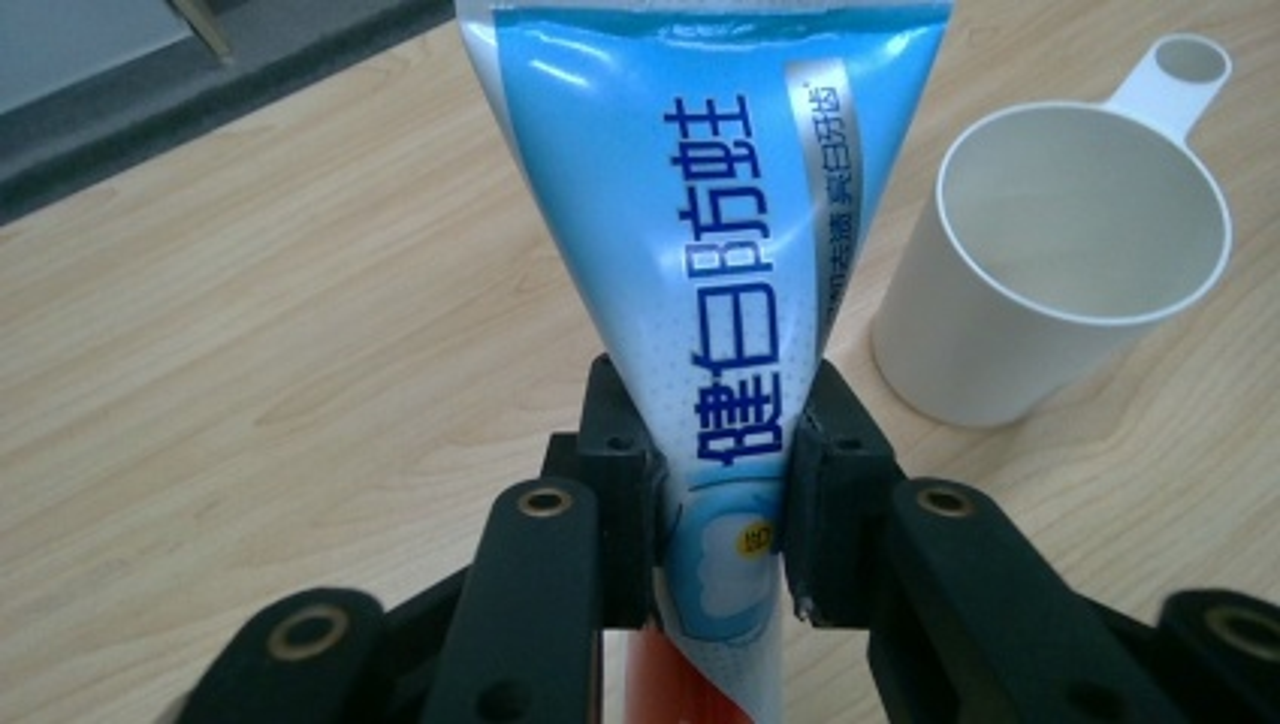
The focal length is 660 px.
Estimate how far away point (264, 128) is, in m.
0.35
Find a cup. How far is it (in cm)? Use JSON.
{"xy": [1055, 257], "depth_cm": 23.6}
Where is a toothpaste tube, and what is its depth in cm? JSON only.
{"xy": [710, 227], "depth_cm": 8.0}
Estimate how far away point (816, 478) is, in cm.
7.8
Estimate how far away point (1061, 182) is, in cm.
21.4
